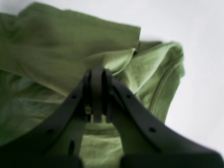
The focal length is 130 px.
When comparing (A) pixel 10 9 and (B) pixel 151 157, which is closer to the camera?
(B) pixel 151 157

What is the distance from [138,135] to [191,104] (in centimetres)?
23.2

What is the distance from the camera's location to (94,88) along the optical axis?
92 mm

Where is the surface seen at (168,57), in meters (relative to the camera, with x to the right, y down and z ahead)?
(0.088, -0.041, 0.209)

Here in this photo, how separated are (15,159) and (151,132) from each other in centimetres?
5.4

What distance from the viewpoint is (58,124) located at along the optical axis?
0.198 ft

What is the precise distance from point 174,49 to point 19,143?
232 millimetres

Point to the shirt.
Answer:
[22, 58]

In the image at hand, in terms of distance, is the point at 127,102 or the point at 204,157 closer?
the point at 204,157

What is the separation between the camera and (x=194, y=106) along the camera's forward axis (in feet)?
0.824

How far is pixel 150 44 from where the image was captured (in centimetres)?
21.6

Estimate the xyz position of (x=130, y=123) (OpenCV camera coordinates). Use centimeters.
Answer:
(1.0, 2.1, 7.0)

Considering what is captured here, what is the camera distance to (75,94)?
0.085 metres

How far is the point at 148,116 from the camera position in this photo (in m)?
0.069

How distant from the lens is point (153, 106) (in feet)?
0.643

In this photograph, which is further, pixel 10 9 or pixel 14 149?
pixel 10 9

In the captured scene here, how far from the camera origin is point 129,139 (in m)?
0.075
